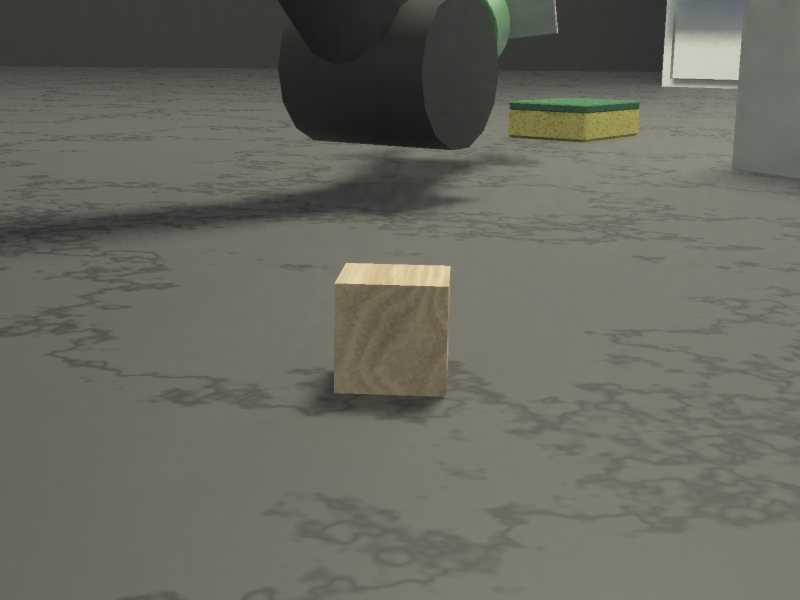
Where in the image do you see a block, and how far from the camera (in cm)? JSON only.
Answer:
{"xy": [391, 329], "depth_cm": 22.9}

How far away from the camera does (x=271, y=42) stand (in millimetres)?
2803

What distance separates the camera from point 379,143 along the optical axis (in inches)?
20.45

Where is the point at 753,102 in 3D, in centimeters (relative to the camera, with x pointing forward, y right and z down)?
(66.1, 19.4, -10.9)

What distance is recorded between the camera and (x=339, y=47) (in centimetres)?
48.9

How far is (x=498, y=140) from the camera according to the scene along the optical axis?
0.85 m

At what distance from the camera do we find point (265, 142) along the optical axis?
0.80 m

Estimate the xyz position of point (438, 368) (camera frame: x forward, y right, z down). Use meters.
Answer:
(0.231, 0.007, 0.013)

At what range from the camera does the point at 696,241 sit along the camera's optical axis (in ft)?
1.39

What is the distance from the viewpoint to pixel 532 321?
0.30m

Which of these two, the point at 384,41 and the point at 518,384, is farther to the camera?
the point at 384,41

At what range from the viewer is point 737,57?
78.45 inches

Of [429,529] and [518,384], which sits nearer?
[429,529]

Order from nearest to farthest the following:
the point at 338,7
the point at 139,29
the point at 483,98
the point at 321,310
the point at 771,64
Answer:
the point at 321,310 < the point at 338,7 < the point at 483,98 < the point at 771,64 < the point at 139,29

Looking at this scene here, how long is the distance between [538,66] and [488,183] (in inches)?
101.46

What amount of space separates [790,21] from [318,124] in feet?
0.90

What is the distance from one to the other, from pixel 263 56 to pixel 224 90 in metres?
1.26
